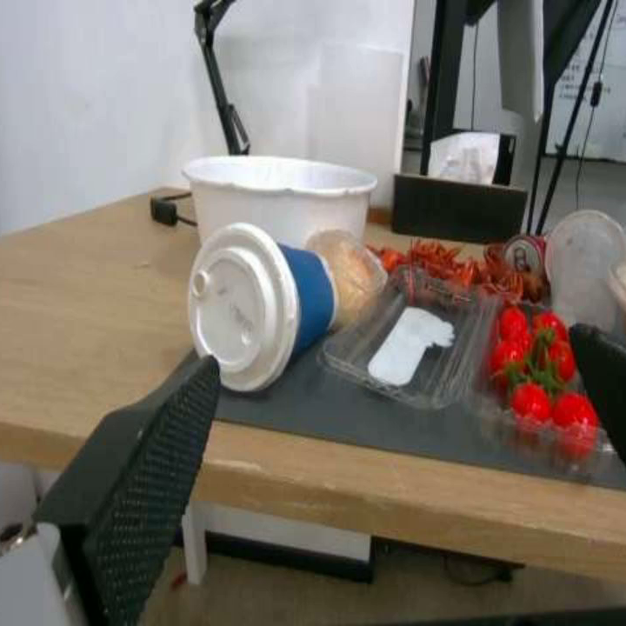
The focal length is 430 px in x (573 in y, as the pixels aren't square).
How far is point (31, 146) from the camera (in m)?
0.881
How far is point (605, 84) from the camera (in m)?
2.289
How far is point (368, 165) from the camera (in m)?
0.790
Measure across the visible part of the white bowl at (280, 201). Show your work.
Physical size ≈ 18.2 cm
Opposite edges: (192, 197), (368, 205)
Size in the image = √((368 - 192)² + (205 - 197)²) = 176 px
